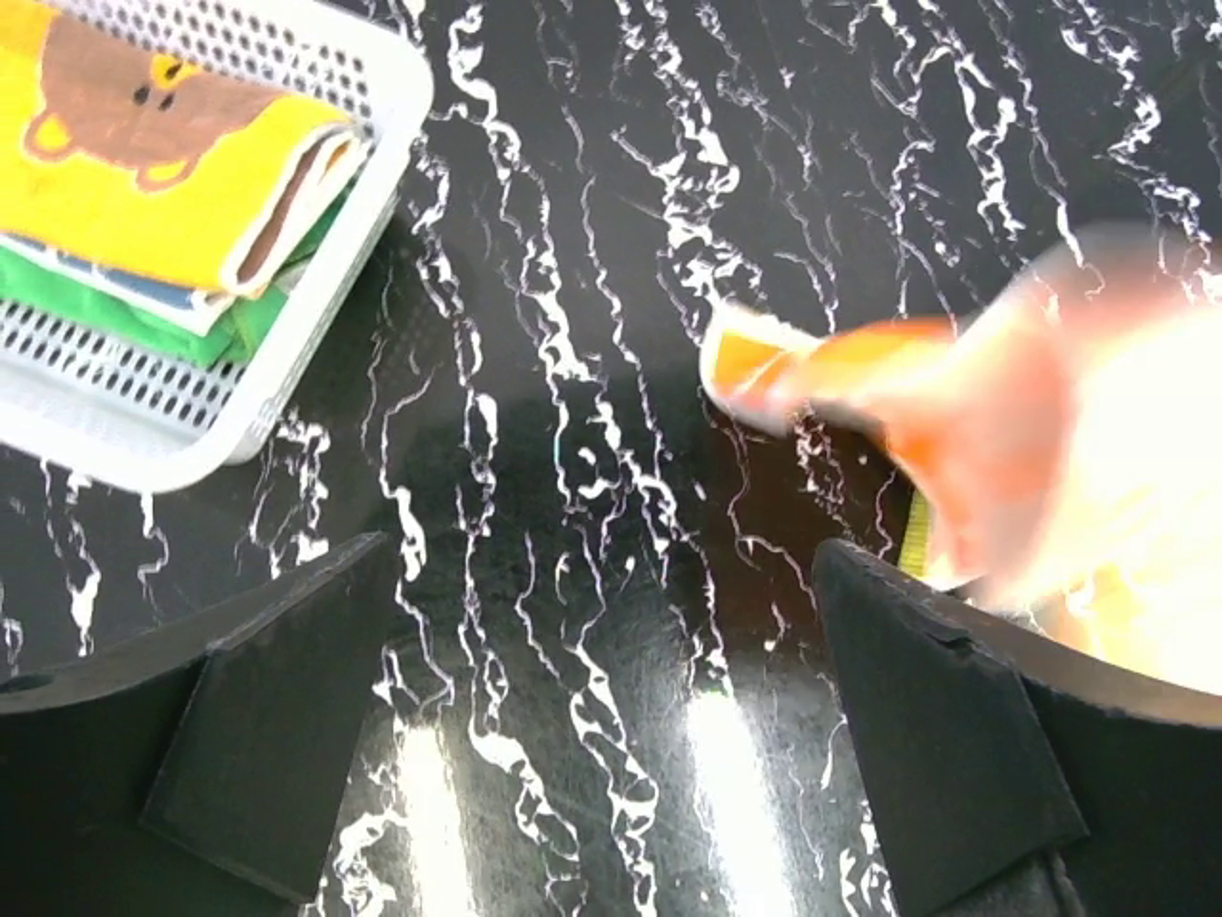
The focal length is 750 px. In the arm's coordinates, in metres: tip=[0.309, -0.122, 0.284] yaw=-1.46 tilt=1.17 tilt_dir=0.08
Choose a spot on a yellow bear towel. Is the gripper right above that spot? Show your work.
Yellow bear towel: pixel (153, 153)
Spot straight below the gripper: (576, 648)
Gap right in the picture ~ -0.235 m
Gap up in the picture ~ 0.250 m
Picture right, in the arm's axes = (cos(yaw), sin(yaw)) = (cos(-1.46), sin(-1.46)) = (0.111, -0.994)
Picture up, in the arm's axes = (-sin(yaw), cos(yaw)) = (0.994, 0.111)
Move = gap right * picture right + gap up * picture up = -0.235 * (0.111, -0.994) + 0.250 * (0.994, 0.111) = (0.222, 0.261) m
Target = tip + move = (0.309, -0.122) + (0.222, 0.261) = (0.531, 0.139) m
Length of the move = sqrt(0.222**2 + 0.261**2) = 0.343 m
Lined up (within 0.02 m)? 0.343 >= 0.02, so no
